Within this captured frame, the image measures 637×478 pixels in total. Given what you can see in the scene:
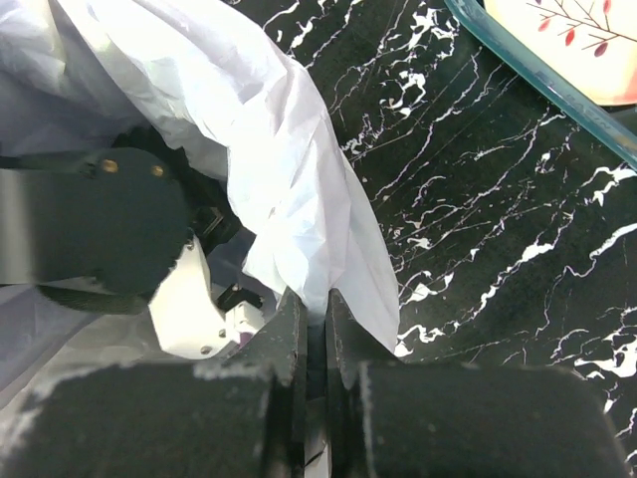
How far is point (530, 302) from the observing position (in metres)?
0.359

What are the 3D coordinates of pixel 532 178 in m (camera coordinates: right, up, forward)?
(0.190, 0.058, 0.349)

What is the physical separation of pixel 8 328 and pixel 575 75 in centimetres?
42.8

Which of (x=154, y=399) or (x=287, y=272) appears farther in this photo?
(x=287, y=272)

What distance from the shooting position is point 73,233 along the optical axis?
4.84 inches

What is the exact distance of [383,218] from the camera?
14.93 inches

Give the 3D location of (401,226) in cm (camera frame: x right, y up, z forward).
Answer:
(7.6, 1.6, 37.7)

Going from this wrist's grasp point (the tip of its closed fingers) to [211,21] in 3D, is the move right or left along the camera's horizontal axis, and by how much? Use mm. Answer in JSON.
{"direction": "left", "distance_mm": 36}

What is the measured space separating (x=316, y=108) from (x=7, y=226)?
0.102m

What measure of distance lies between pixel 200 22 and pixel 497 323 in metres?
0.348

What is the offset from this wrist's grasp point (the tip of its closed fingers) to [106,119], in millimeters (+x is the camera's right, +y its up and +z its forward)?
(-106, 81, 43)

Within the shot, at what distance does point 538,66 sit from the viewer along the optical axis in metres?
0.267

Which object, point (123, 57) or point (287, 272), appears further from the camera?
point (123, 57)

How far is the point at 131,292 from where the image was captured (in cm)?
14.4

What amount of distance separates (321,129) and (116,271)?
8.8 cm

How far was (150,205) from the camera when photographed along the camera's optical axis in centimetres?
14.9

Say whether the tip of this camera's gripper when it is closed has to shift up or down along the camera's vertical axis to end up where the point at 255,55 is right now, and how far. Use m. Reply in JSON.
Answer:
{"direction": "up", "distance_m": 0.084}

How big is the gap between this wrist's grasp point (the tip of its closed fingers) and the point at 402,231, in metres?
0.243

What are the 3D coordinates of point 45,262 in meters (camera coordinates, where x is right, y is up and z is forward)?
(-0.084, -0.006, 0.116)

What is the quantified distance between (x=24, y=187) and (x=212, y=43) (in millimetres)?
74

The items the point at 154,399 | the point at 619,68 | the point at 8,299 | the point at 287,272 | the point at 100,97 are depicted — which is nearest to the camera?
the point at 154,399

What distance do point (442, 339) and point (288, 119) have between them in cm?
31.1

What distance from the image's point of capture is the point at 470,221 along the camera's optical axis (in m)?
0.364

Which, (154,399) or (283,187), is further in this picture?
(283,187)

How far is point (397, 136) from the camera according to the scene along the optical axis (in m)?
0.370

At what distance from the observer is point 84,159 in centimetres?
13.2

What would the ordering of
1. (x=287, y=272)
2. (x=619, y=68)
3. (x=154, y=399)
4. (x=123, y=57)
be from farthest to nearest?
(x=619, y=68) > (x=123, y=57) > (x=287, y=272) > (x=154, y=399)
